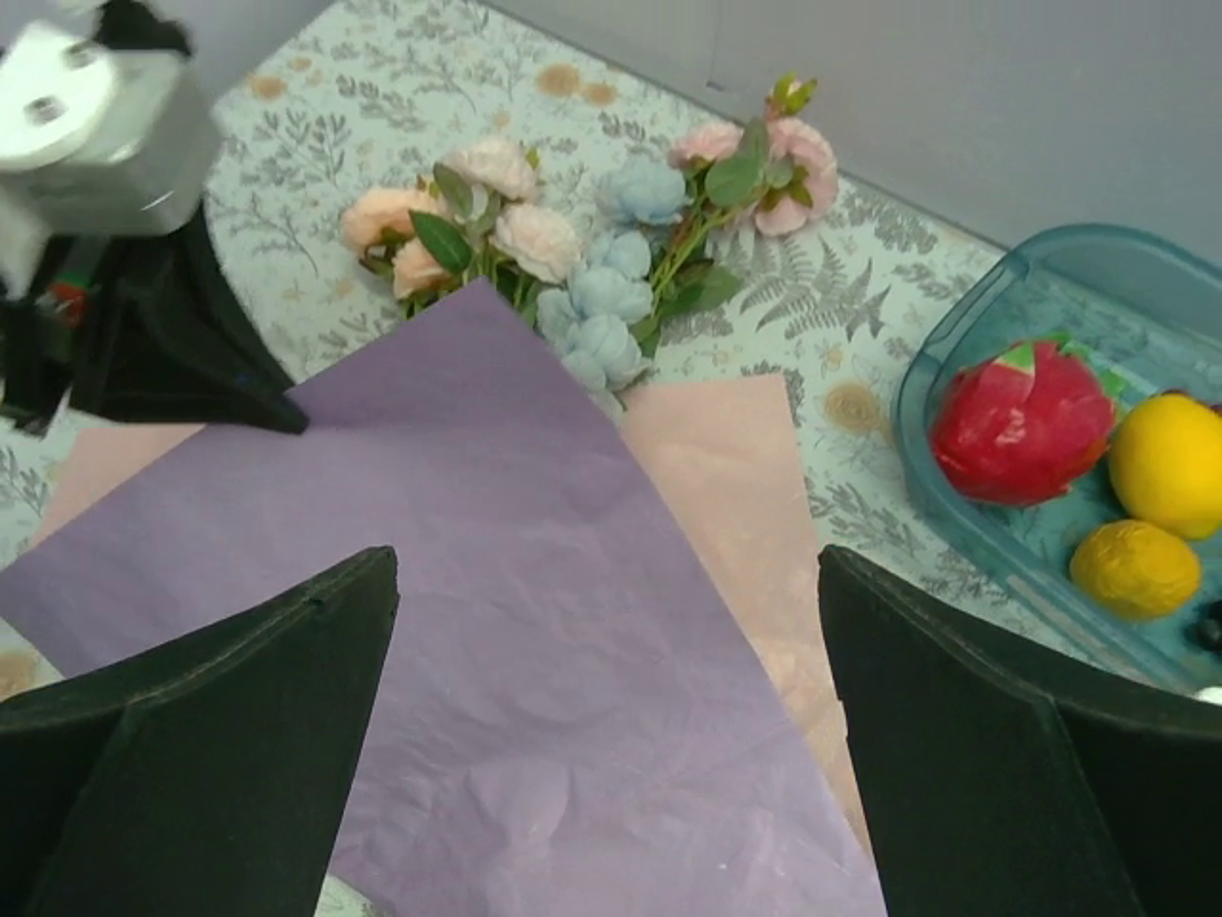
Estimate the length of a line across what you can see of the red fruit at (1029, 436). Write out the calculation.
Real size ≈ 8.6 cm
Edges: (969, 369), (1070, 481)
Size in the image = √((1070 − 969)² + (481 − 369)²) = 151 px
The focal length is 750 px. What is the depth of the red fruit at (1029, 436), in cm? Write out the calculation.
Depth = focal length × real size ÷ size in the image = 750 × 8.6 ÷ 151 = 42.7 cm
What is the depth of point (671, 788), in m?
0.397
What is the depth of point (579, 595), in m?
0.398
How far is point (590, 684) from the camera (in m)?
0.397
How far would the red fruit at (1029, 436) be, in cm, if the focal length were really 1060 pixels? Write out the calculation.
Depth = focal length × real size ÷ size in the image = 1060 × 8.6 ÷ 151 = 60.4 cm
